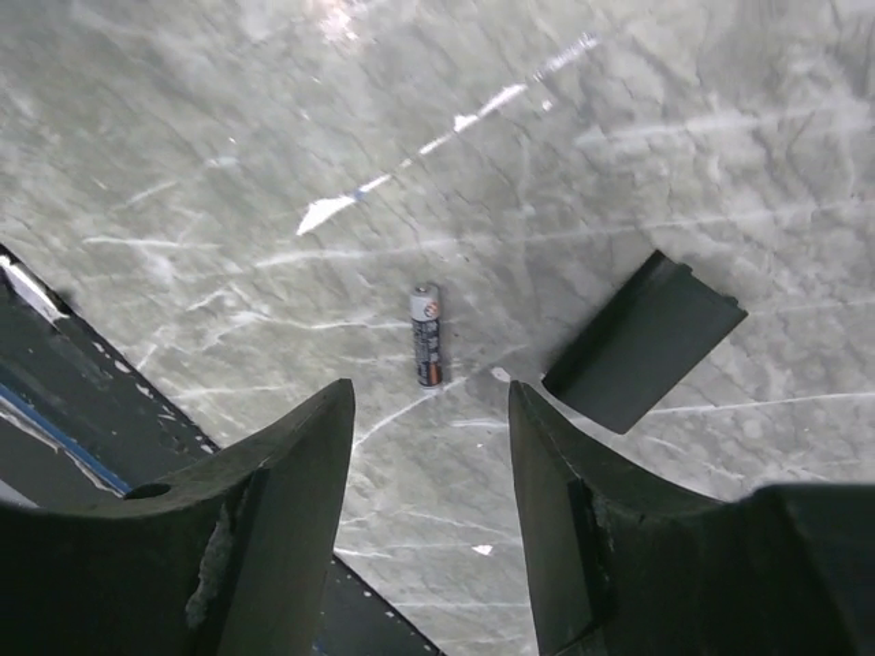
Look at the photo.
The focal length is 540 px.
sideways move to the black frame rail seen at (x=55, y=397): left by 17.0 centimeters
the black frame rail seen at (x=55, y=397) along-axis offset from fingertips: 4.5 centimeters
